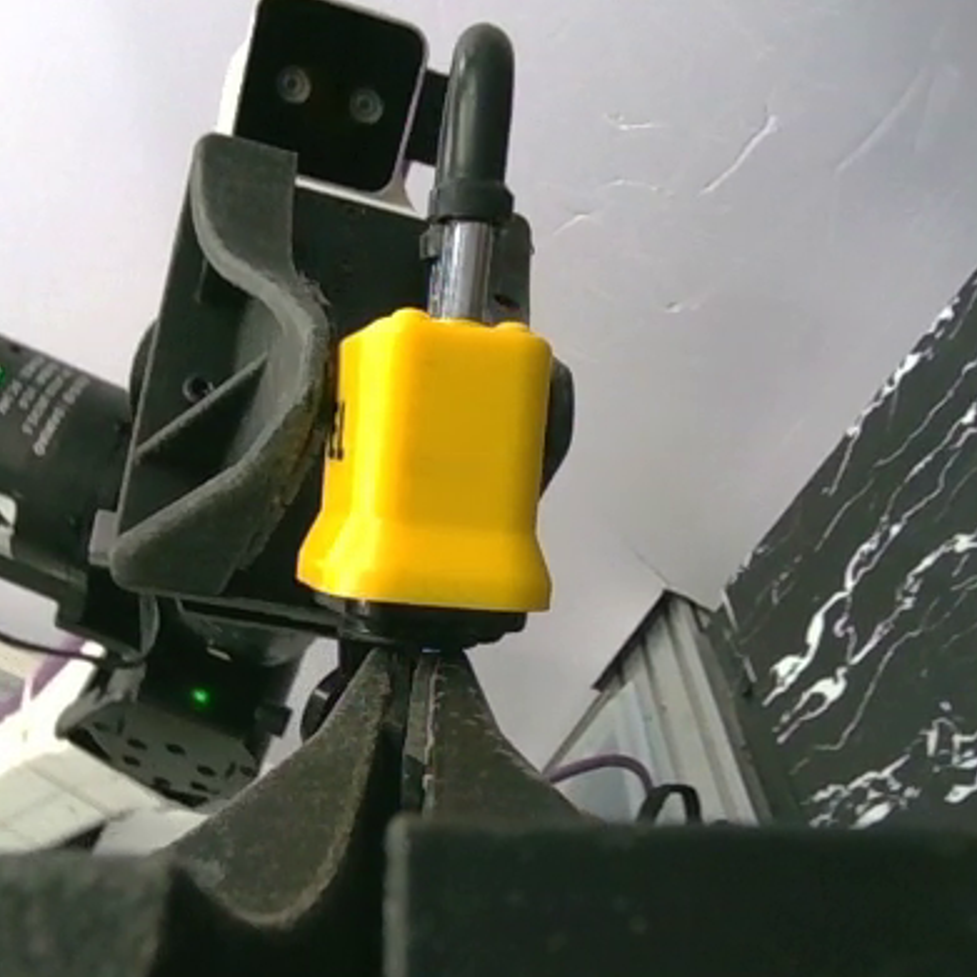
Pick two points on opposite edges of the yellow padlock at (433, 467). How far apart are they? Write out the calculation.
True size ≈ 3.3 cm
Edge pixels: (422, 605), (446, 321)
Apparent size = sqrt((446 - 422)^2 + (605 - 321)^2) = 285 px
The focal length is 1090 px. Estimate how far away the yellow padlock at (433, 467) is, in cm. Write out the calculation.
Depth = focal length * true size / apparent size = 1090 * 3.3 / 285 = 12.6 cm
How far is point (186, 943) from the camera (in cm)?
3.9
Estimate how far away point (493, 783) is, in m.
0.092
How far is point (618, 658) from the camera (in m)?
0.812
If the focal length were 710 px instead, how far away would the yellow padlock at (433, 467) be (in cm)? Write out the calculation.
Depth = focal length * true size / apparent size = 710 * 3.3 / 285 = 8.2 cm
